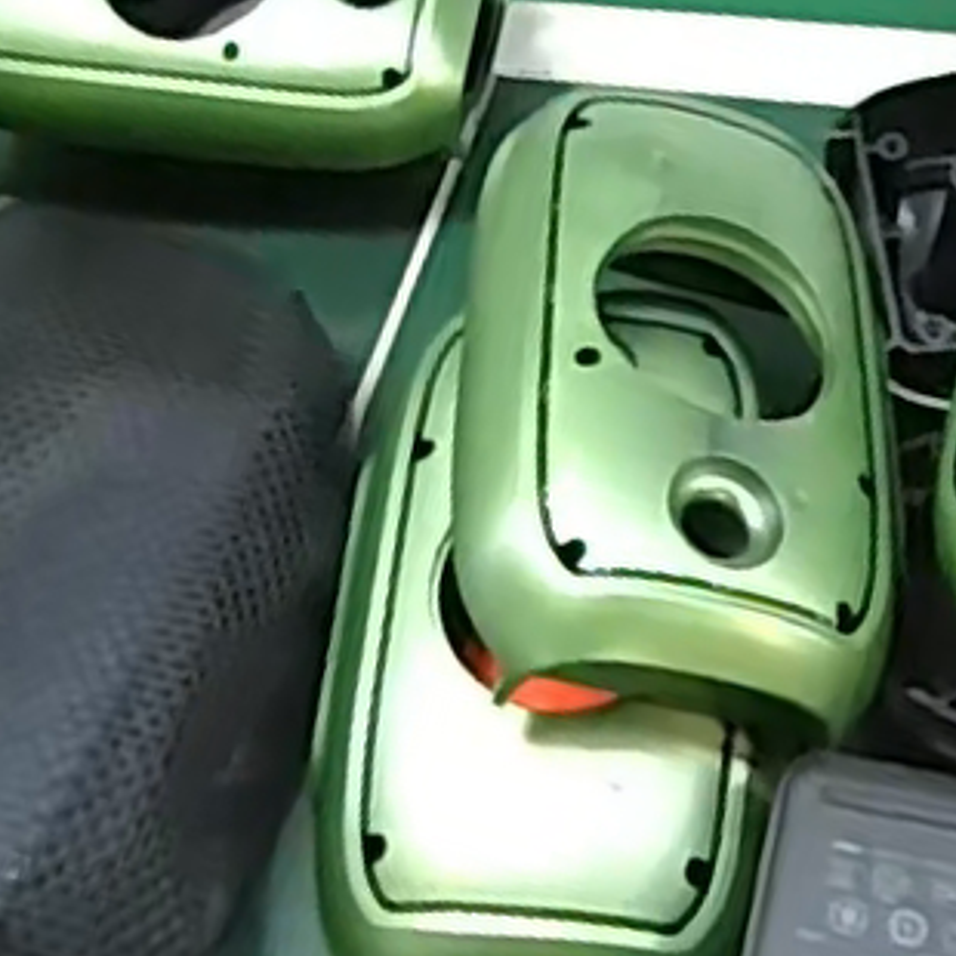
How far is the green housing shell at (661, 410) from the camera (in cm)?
37.4
